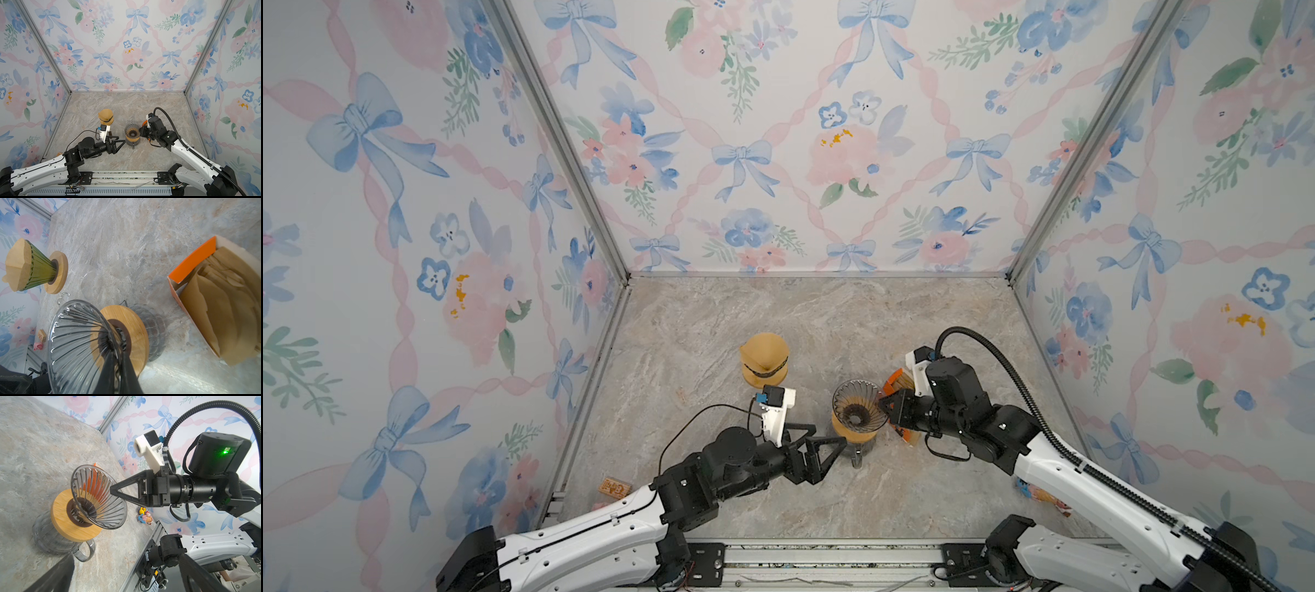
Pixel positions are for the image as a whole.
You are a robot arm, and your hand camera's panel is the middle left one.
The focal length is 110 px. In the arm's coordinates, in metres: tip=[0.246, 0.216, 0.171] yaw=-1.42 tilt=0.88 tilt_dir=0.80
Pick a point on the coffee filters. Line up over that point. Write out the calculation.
Coffee filters: pixel (227, 306)
Where the gripper would land: (141, 346)
Gap right in the image: about 0.088 m
Gap up in the image: about 0.043 m
Image right, in the arm's axes = (cos(yaw), sin(yaw)) = (cos(-1.42), sin(-1.42)) = (0.150, -0.989)
Image up, in the arm's axes = (-sin(yaw), cos(yaw)) = (0.989, 0.150)
Move = gap right * image right + gap up * image up = 0.088 * (0.150, -0.989) + 0.043 * (0.989, 0.150) = (0.056, -0.081) m
Target = tip + move = (0.246, 0.216) + (0.056, -0.081) = (0.302, 0.135) m
Distance to move = sqrt(0.056^2 + (-0.081)^2) = 0.098 m
Lined up before moving (within 0.02 m)? 0.098 >= 0.02, so no
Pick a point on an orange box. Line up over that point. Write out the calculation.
Orange box: pixel (191, 262)
Where the gripper would land: (141, 346)
Gap right in the image: about 0.062 m
Gap up in the image: about 0.085 m
Image right, in the arm's axes = (cos(yaw), sin(yaw)) = (cos(-1.42), sin(-1.42)) = (0.150, -0.989)
Image up, in the arm's axes = (-sin(yaw), cos(yaw)) = (0.989, 0.150)
Move = gap right * image right + gap up * image up = 0.062 * (0.150, -0.989) + 0.085 * (0.989, 0.150) = (0.093, -0.049) m
Target = tip + move = (0.246, 0.216) + (0.093, -0.049) = (0.339, 0.167) m
Distance to move = sqrt(0.093^2 + (-0.049)^2) = 0.105 m
Lined up before moving (within 0.02 m)? 0.105 >= 0.02, so no
